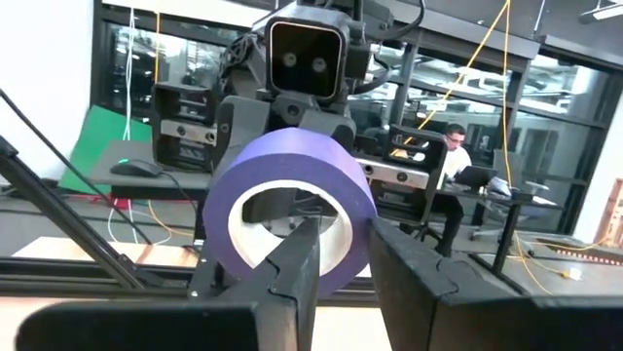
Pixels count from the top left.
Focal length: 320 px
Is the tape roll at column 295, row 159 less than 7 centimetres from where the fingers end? yep
